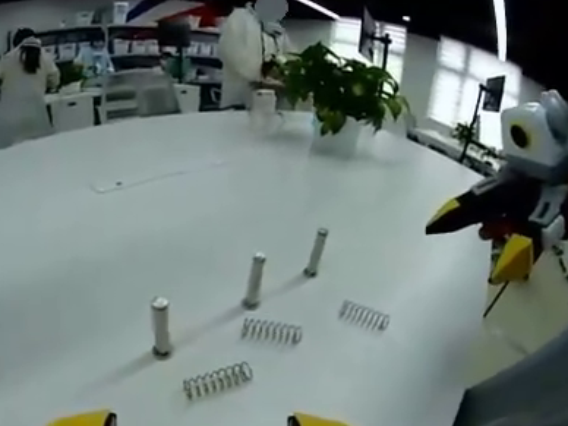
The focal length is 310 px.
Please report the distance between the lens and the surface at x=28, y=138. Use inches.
It's 35.6 inches away.
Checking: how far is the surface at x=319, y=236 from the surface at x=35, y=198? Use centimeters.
About 46.6 centimeters.
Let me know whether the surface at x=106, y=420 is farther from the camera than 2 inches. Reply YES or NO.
YES
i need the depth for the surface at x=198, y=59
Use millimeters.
I'd estimate 5085 millimeters.
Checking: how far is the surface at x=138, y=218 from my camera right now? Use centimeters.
39.6 centimeters, roughly.
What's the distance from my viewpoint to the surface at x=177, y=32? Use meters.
Around 3.561 meters.
